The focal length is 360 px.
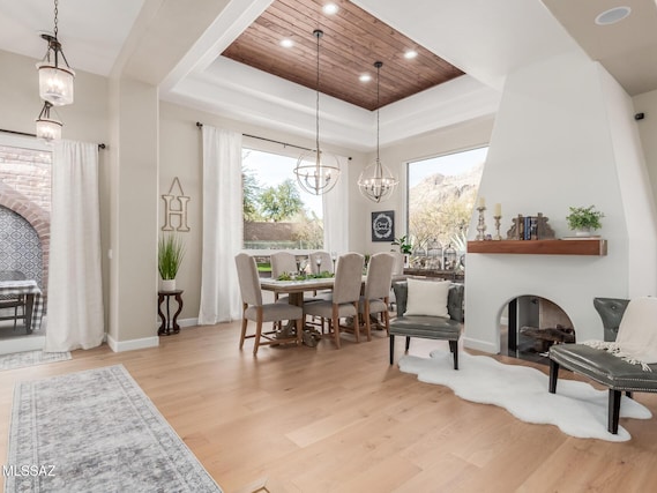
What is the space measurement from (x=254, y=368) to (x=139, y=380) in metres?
0.99

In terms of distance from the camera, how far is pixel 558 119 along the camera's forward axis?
366 centimetres

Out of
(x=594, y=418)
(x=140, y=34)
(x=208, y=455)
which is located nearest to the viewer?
(x=208, y=455)

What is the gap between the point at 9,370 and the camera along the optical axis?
338 cm

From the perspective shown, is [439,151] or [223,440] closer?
[223,440]

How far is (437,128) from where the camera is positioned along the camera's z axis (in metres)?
5.96

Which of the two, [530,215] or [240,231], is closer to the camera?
[530,215]

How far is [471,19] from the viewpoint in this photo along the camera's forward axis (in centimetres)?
315

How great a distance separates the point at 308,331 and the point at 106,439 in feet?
8.85

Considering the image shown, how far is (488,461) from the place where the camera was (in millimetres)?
2009

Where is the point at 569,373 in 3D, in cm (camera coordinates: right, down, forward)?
(224, 118, 340)

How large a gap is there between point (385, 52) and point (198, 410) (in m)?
4.53

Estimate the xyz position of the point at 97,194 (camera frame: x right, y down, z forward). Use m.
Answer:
(-2.71, -0.61, 4.24)

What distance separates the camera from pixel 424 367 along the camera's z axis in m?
3.45

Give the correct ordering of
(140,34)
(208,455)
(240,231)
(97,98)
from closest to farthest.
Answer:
(208,455), (140,34), (97,98), (240,231)

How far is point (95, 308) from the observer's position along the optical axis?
4.20 meters

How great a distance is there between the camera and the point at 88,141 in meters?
4.26

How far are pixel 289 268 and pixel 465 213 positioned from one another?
9.91ft

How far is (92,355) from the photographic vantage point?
3.86 m

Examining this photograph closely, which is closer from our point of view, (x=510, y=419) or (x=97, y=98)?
(x=510, y=419)

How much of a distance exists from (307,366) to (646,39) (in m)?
3.99

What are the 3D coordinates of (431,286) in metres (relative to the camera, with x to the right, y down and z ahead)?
(1.08, 0.43, 3.85)

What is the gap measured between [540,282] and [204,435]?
11.0 feet
